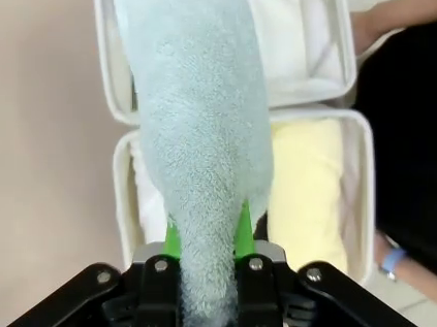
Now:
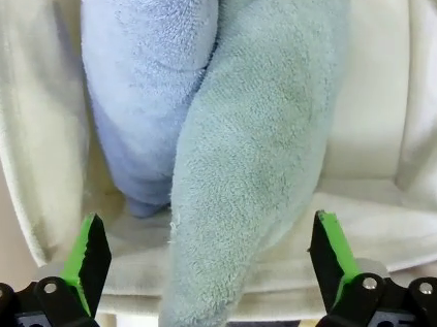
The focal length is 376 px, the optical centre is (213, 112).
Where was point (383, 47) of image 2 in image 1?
[286, 14]
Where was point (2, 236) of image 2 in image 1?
[39, 170]
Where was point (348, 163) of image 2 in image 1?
[276, 81]
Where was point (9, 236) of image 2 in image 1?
[45, 168]
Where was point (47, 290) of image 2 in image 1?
on the gripper
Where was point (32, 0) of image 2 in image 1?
out of view
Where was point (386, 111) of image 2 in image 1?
[294, 49]
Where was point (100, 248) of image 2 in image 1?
on the gripper
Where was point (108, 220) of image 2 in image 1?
hidden
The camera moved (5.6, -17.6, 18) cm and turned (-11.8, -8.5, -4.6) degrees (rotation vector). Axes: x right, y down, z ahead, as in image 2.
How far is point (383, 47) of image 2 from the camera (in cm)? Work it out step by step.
Match in image 1: (286, 14)
Lens distortion: too large to triangulate
Estimated depth ≈ 27.2 cm
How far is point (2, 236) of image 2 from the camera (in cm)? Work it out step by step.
Match in image 1: (39, 170)
Lens distortion: too large to triangulate
Estimated depth ≈ 35.0 cm
